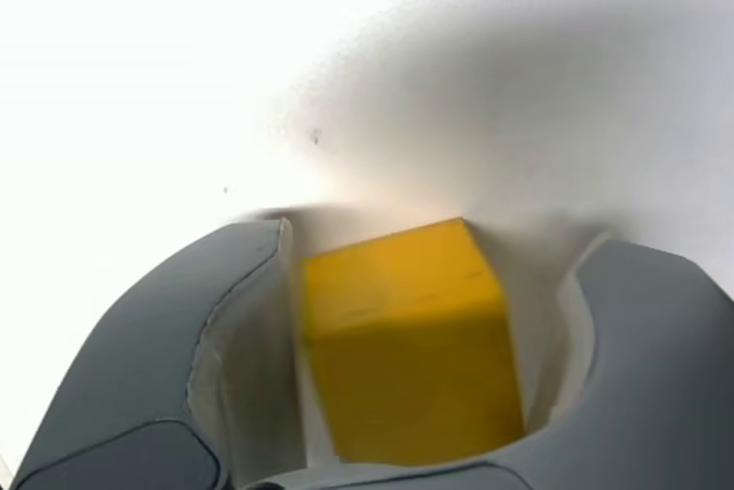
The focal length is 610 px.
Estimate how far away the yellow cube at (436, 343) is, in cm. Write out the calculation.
Real size ≈ 3.9 cm
Edge pixels: (312, 372), (510, 326)
Size in the image = √((510 - 312)² + (372 - 326)²) = 203 px
Distance from the camera = focal length · real size / size in the image = 610 · 3.9 / 203 = 11.7 cm
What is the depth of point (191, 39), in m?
0.135
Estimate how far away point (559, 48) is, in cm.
13.1
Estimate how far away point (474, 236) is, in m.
0.151
